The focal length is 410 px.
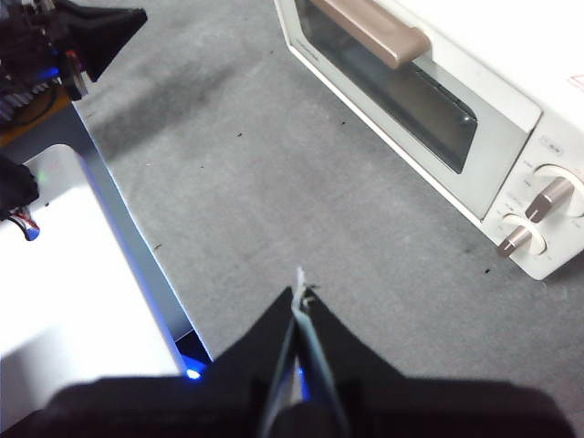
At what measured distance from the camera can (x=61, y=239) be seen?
0.46m

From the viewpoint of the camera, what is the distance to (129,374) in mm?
394

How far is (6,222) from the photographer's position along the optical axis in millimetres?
483

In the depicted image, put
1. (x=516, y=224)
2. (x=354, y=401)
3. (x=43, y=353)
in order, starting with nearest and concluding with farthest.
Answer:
(x=354, y=401) < (x=516, y=224) < (x=43, y=353)

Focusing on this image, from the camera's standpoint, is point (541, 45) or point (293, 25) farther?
point (293, 25)

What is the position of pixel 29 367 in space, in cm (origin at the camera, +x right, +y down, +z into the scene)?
(-27.0, 15.0, 41.3)

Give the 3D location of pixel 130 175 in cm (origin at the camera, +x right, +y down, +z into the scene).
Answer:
(-19.6, -4.9, 48.0)

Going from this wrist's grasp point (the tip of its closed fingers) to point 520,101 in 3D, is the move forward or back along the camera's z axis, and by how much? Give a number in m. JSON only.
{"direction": "forward", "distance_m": 0.084}

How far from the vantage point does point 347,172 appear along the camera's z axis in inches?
17.18

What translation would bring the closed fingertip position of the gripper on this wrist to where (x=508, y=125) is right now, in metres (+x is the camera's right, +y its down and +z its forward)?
(0.122, -0.080, 0.106)

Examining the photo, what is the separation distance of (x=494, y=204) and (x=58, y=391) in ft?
1.41

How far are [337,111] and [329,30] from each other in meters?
0.11

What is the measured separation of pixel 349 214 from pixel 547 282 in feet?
0.61

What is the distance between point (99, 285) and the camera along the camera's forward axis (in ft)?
1.42

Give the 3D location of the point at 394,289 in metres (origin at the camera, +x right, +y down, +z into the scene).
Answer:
(0.089, 0.067, 0.382)

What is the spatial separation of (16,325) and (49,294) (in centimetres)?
4.5

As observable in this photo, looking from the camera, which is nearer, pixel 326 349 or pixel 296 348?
pixel 326 349

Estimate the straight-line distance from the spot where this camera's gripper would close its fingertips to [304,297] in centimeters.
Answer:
1.5

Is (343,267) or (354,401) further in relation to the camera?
(343,267)

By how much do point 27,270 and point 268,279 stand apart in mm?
273

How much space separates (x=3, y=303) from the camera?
17.53 inches

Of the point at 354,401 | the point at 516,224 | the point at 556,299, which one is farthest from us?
the point at 556,299

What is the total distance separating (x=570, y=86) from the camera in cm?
20.1

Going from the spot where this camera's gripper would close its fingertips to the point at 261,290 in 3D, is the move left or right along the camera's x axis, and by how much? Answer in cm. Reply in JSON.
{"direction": "left", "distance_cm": 3.7}

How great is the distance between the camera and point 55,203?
48.5 cm

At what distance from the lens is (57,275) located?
1.467ft

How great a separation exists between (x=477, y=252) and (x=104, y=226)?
39.2 cm
